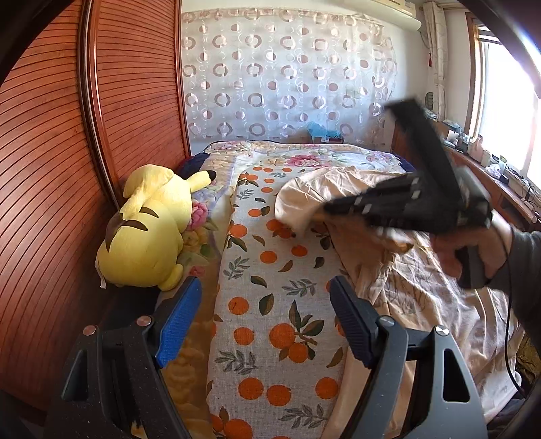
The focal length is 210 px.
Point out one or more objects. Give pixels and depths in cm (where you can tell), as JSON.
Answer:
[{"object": "Pikachu plush", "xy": [149, 230], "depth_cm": 42.5}, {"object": "wooden wardrobe doors", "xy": [51, 169]}]

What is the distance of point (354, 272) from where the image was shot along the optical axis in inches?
8.92

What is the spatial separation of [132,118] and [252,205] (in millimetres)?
622

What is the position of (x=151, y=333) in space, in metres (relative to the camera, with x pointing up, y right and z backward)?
(-0.043, -0.046, -0.068)

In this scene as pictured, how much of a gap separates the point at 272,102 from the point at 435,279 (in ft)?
6.58

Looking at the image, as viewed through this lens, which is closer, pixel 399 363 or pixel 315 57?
pixel 399 363

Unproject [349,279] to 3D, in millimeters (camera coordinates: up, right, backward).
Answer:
(-60, 97, -223)

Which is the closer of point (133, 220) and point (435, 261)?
point (435, 261)

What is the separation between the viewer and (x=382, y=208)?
0.15 m

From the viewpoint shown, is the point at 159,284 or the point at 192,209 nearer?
the point at 159,284

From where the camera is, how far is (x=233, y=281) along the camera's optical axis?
0.22 meters

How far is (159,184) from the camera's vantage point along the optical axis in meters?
0.48

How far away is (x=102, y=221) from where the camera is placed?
0.50m

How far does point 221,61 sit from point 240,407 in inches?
86.45

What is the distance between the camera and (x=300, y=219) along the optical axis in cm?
28.2

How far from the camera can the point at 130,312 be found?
414 mm

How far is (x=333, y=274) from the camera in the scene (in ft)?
0.75

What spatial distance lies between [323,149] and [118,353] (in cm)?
144.7
